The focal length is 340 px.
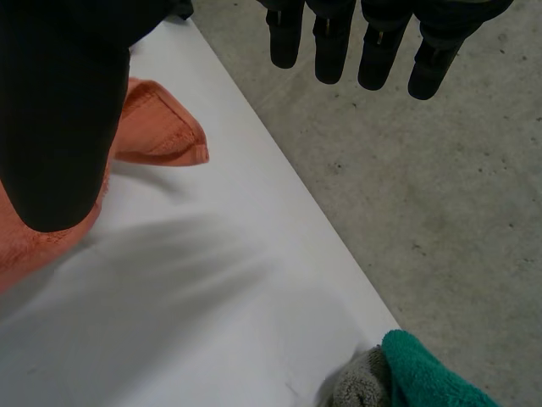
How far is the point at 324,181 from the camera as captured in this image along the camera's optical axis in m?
0.660

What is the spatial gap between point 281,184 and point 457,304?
14.49 inches

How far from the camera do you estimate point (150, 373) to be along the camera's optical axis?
0.645 ft

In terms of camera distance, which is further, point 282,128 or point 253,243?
point 282,128

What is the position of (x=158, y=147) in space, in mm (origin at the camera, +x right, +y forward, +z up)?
(-85, 259, 42)

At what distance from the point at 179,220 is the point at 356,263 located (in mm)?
431

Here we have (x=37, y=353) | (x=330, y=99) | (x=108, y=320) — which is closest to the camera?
(x=37, y=353)

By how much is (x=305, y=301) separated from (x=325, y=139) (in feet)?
1.190

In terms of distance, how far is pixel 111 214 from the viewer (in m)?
0.244

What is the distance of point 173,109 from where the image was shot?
0.253 metres

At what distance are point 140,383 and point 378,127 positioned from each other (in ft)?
1.824

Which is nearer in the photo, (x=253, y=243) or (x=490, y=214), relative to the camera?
(x=253, y=243)

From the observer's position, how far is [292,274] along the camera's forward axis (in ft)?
1.319

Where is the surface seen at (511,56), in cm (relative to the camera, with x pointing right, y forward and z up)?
(38.1, 51.6, 22.5)

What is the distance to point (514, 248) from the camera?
53.0 cm

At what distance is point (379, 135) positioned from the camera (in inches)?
23.98

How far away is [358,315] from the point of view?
486mm

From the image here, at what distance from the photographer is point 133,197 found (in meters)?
0.272

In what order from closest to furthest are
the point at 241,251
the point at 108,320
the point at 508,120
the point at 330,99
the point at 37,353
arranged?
the point at 37,353
the point at 108,320
the point at 241,251
the point at 508,120
the point at 330,99

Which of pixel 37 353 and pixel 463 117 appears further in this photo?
pixel 463 117

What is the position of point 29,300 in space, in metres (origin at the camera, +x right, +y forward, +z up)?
(-0.124, 0.171, -0.052)

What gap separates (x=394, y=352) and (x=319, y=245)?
0.797 ft

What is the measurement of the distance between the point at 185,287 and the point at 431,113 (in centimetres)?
51.3
